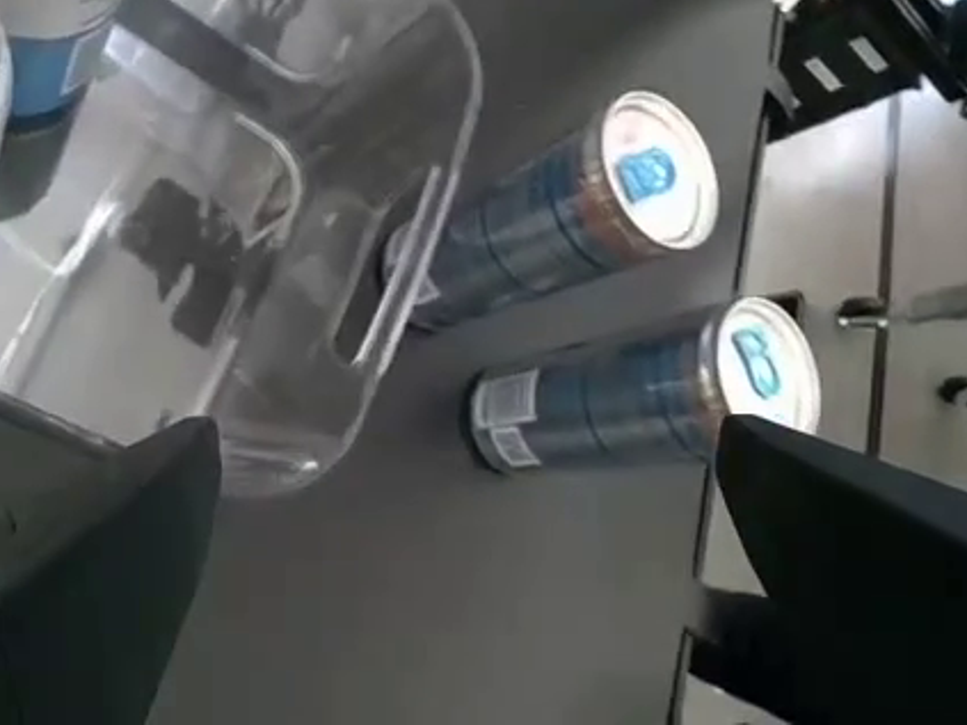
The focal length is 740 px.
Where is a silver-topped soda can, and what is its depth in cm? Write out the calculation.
Pixel: (595, 405)
Opposite edges: (473, 444), (812, 356)
Apparent size = sqrt((812 - 473)**2 + (444 - 356)**2) = 350 px
Physical size ~ 13.9 cm
Distance from the camera = focal length * physical size / apparent size = 740 * 13.9 / 350 = 29.4 cm
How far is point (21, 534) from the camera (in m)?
0.068
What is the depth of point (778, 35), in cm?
56.7
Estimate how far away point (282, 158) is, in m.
0.313
